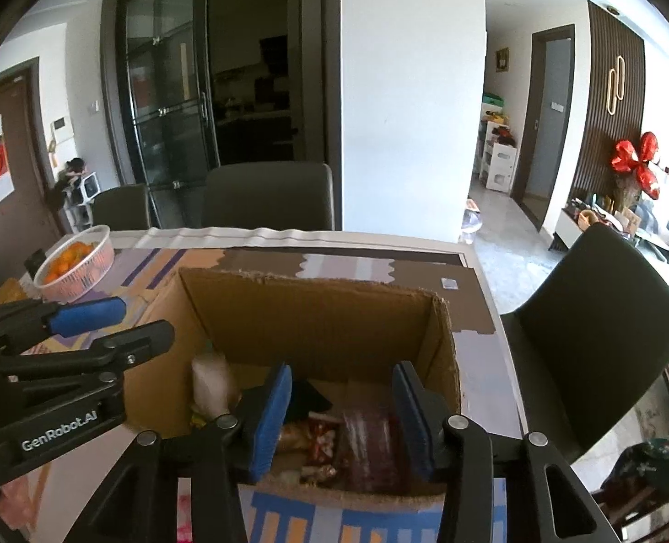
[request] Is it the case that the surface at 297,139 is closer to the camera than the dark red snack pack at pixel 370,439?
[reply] no
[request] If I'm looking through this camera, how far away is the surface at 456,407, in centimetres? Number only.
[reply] 12.7
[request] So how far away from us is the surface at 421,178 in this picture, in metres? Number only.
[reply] 1.202
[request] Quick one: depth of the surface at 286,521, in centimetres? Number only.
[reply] 17.9
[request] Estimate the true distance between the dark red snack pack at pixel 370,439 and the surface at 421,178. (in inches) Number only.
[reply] 46.9
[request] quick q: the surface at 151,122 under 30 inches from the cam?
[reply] no
